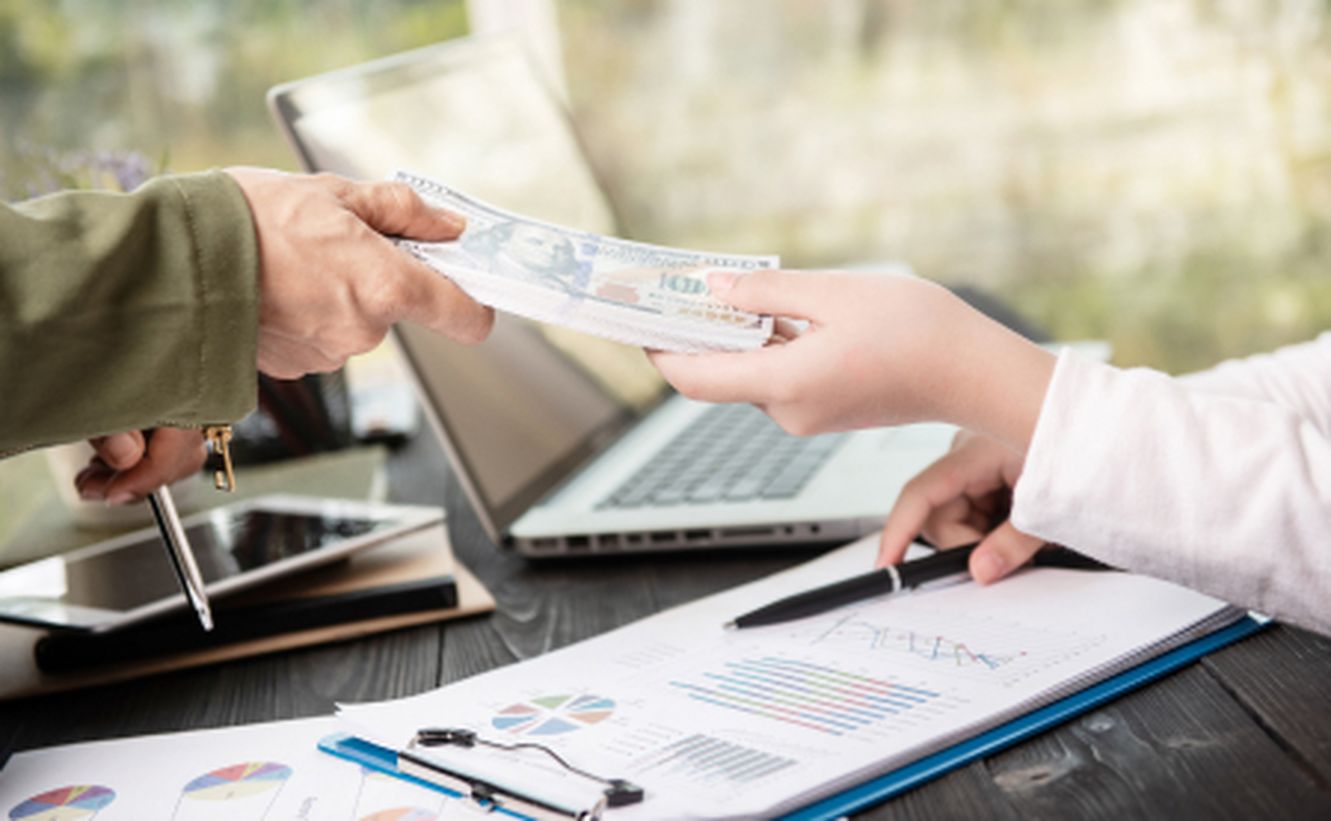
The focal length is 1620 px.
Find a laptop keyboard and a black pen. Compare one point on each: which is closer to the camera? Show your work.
Laptop keyboard: pixel (727, 463), depth ≈ 81.2 cm
Black pen: pixel (896, 582), depth ≈ 62.6 cm
Comparison: 62.6 < 81.2
Answer: black pen
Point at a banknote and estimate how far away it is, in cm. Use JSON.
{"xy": [588, 277], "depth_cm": 58.6}
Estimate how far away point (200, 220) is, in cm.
54.0
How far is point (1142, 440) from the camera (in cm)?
54.3
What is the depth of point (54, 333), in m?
0.519
